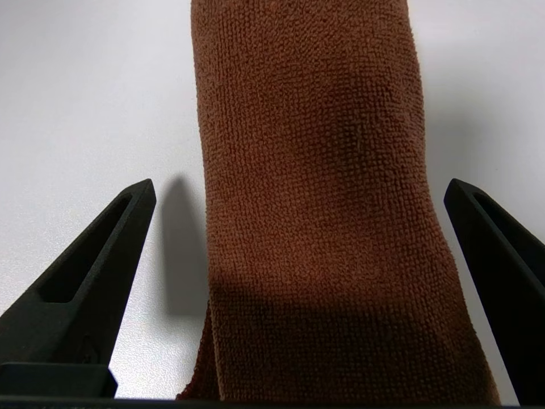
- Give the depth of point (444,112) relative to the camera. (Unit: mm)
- I'd say 173 mm.
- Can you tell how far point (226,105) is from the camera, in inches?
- That's 4.3 in.
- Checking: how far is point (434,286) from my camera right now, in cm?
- Point (434,286) sits about 9.2 cm away.
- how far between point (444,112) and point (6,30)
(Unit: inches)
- Best guess: 8.0 in.
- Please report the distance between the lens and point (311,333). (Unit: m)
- The depth is 0.094 m.
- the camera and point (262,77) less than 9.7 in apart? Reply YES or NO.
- YES
